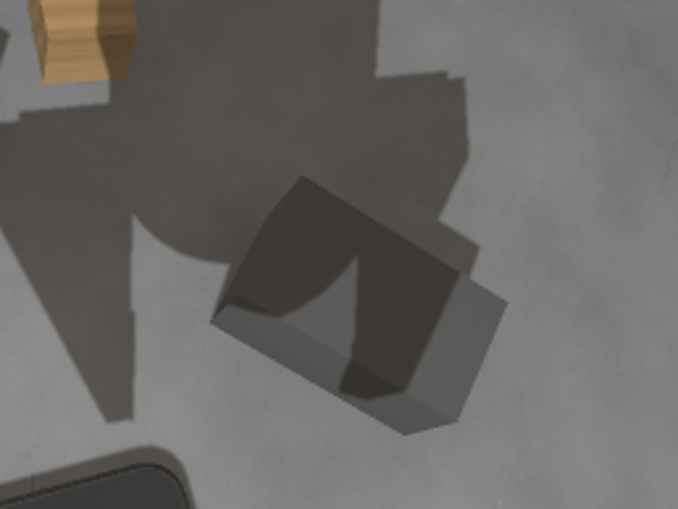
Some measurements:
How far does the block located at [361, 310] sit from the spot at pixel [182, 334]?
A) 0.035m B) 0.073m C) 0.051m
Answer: C
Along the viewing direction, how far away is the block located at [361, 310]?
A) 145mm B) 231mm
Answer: B
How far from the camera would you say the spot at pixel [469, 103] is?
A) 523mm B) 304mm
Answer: B
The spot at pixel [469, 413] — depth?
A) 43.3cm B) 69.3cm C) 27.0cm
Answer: C
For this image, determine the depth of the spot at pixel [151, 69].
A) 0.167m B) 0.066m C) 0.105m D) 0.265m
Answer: D
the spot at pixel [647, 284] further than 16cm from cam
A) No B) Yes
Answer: B
